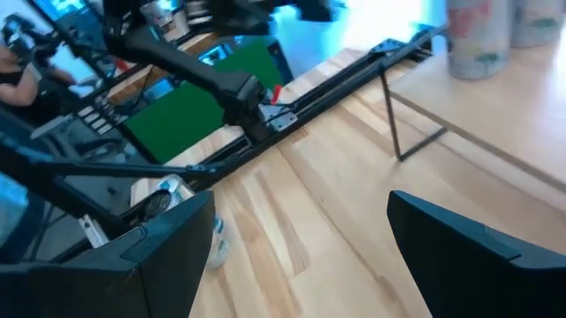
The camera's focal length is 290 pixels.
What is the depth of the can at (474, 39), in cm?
28.0
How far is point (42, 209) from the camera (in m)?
2.718
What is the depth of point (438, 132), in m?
0.471
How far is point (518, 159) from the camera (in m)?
0.240
